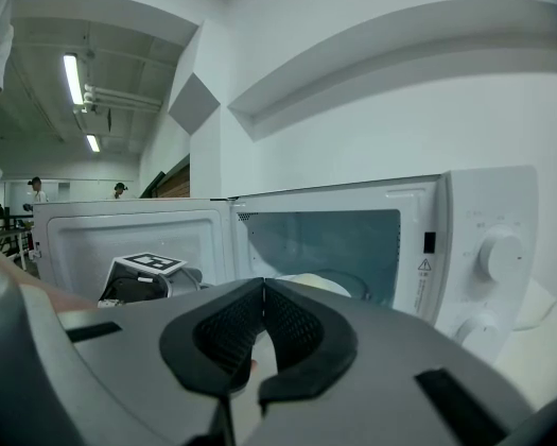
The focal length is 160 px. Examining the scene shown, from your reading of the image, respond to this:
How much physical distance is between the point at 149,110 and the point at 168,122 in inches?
46.25

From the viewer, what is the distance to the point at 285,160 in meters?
0.647

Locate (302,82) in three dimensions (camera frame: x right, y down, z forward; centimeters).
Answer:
(10.8, -55.9, 49.8)

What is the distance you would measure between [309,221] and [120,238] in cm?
47.5

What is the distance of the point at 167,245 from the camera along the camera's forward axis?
0.245m

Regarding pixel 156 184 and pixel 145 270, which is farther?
pixel 156 184

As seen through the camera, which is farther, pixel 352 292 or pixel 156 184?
pixel 156 184

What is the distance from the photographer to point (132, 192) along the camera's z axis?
3.323 meters

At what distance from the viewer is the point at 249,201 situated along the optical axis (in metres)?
0.297

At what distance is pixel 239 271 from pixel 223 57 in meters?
1.028

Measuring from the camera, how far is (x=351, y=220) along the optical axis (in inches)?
17.02

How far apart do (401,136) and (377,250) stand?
0.337 metres

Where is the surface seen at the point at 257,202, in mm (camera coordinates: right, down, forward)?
(-38, -37, 284)

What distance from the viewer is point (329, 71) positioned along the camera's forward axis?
17.17 inches

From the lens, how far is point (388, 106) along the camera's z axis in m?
0.366

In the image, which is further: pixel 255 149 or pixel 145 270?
pixel 255 149

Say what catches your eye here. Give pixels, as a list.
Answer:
- microwave (481,232)
- small warning-triangle label (424,267)

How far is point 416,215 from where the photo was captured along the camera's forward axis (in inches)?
5.55
